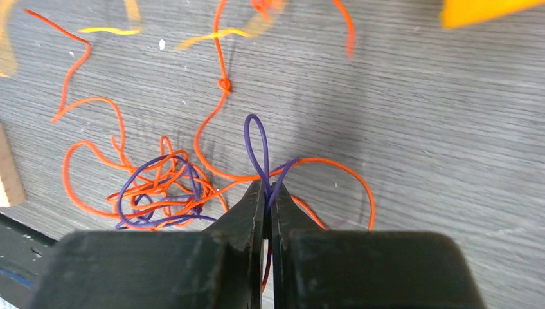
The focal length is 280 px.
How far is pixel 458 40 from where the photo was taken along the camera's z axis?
0.119m

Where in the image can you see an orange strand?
(336, 163)

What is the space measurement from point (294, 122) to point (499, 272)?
0.417 feet

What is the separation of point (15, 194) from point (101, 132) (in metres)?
0.127

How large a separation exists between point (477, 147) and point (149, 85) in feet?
0.617

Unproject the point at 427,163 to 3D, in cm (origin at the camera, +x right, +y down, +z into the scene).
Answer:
(7.5, 0.4, 13.5)

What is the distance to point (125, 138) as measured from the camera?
0.653 ft

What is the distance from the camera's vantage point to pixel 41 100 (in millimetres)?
220

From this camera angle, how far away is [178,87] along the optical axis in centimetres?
17.4

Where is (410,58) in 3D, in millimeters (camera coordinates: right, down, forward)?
(63, -45, 127)

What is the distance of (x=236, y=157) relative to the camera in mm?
171

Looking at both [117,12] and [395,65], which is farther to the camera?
[117,12]

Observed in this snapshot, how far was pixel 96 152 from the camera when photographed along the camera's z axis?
0.212 m

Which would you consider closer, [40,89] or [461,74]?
[461,74]

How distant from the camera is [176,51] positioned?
6.61 inches

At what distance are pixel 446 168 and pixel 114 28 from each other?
0.213 m

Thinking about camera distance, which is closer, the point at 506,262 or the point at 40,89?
the point at 506,262

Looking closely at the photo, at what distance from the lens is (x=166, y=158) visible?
0.179 metres
